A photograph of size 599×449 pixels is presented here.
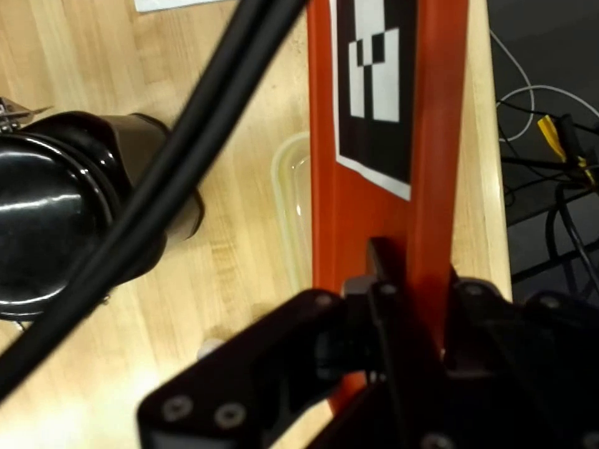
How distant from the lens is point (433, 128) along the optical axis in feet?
0.34

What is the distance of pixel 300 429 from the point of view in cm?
47.5

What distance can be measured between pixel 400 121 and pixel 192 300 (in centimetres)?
36.7

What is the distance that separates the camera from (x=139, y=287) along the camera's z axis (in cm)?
44.8

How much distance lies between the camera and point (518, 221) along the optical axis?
62.4 centimetres

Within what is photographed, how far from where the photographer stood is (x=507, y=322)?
10.3cm

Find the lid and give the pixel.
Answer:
(16, 224)

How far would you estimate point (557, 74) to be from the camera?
1260 mm

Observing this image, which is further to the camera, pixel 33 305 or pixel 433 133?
pixel 33 305

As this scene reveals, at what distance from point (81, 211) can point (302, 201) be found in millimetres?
202

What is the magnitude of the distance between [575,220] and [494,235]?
0.27 m

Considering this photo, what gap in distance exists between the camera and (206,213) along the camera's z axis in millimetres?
431

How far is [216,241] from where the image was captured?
0.44 meters

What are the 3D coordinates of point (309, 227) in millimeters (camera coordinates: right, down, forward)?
(10, 3, 431)

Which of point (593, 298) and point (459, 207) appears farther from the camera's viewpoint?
point (593, 298)

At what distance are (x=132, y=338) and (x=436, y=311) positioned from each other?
40.2 centimetres

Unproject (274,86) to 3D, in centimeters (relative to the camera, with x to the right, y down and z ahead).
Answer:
(-2.1, -12.2, 40.6)

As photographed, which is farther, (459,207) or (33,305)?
(459,207)
